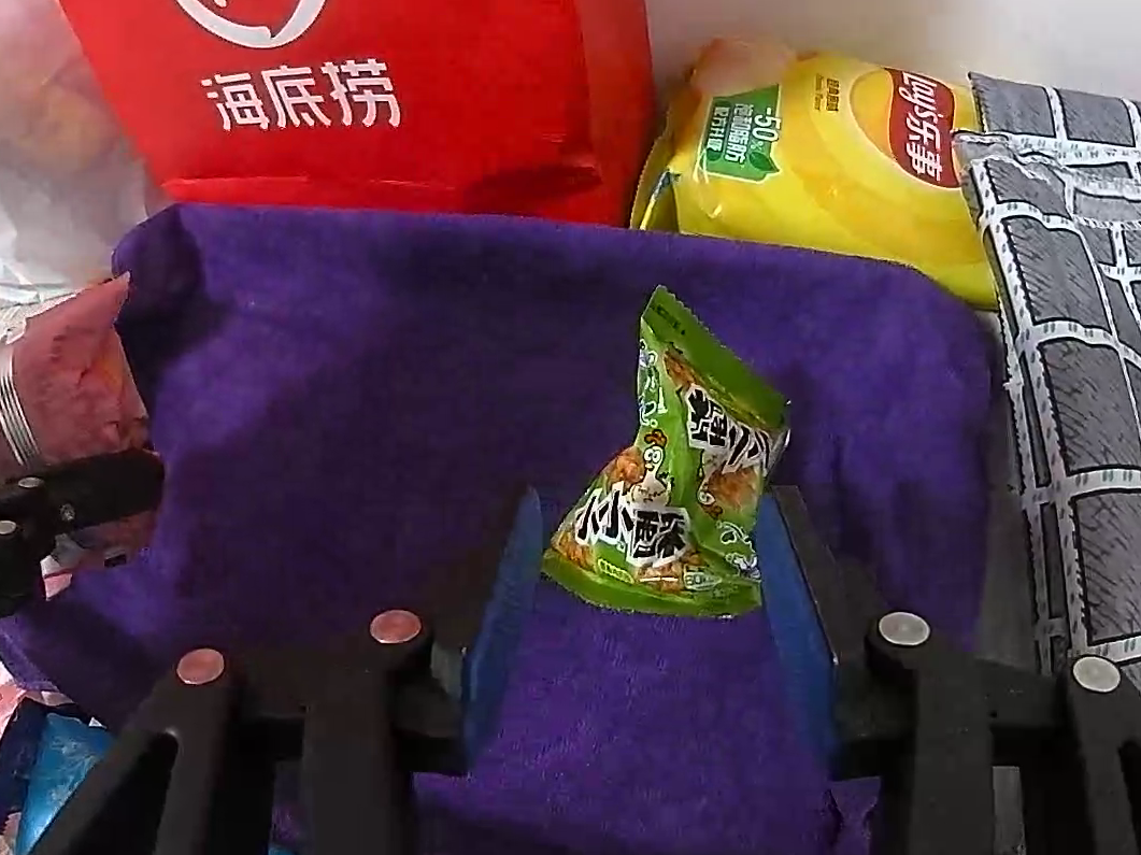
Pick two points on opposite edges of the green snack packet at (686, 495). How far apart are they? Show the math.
Actual span ≈ 6.9 cm
Edge pixels: (638, 612), (741, 361)
Span in the image = sqrt((741 - 638)^2 + (612 - 361)^2) = 271 px
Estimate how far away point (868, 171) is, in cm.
22.6
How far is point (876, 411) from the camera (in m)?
0.189
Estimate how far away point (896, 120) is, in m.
0.236
